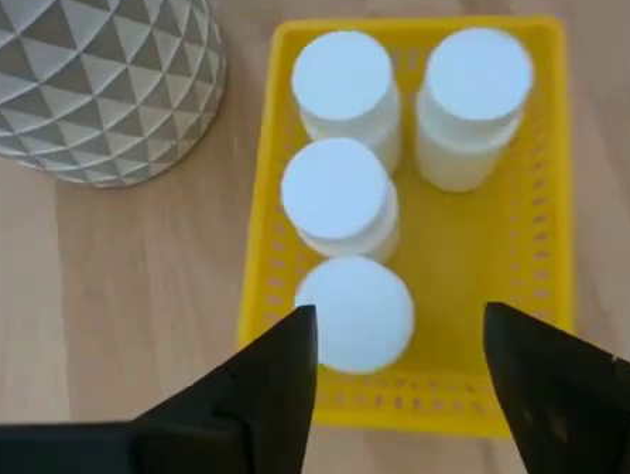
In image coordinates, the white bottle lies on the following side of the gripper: right.
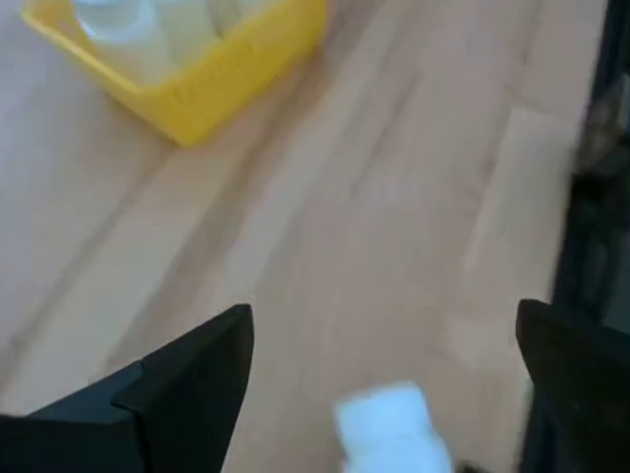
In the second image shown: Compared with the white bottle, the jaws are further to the right in the image.
